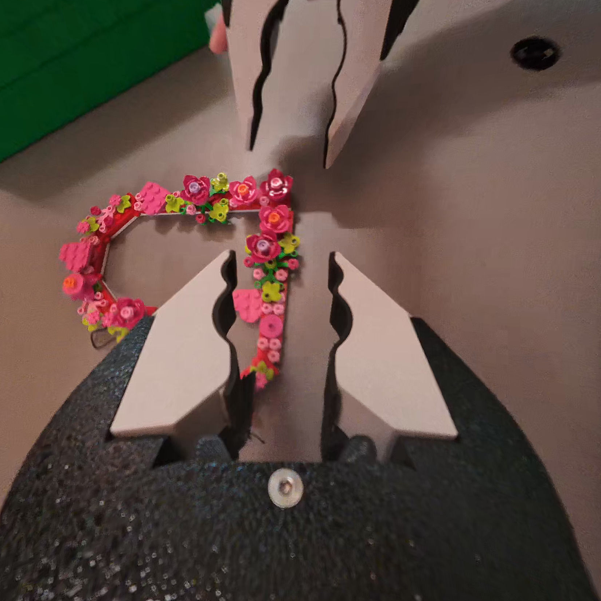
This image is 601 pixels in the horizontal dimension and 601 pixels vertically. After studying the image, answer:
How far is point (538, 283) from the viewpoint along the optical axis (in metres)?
0.207

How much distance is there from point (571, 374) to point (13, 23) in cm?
43.7

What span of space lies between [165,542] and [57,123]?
0.361 meters

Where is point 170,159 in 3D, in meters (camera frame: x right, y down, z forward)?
(-0.116, -0.126, 0.246)

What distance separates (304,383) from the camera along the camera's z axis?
0.663 feet

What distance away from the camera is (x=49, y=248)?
23.4 cm

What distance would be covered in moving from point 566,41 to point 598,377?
0.268 m

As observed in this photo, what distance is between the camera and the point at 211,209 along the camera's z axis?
8.67 inches

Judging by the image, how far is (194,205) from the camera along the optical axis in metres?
0.218

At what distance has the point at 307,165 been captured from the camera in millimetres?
236

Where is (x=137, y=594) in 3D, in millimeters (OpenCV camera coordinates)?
(-22, 39, 40)

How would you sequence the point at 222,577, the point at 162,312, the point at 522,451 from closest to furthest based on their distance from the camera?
the point at 222,577, the point at 522,451, the point at 162,312

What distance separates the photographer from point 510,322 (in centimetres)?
20.3

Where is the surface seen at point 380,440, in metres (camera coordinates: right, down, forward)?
(0.017, 0.030, 0.068)

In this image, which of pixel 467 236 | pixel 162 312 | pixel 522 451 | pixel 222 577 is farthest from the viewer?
pixel 467 236

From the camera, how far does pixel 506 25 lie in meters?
0.252

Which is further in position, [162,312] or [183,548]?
[162,312]

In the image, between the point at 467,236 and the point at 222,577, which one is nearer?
the point at 222,577

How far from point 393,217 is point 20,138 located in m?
0.342

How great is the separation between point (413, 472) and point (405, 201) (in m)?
0.209

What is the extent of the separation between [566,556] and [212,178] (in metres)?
0.264

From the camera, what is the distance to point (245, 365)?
206 millimetres
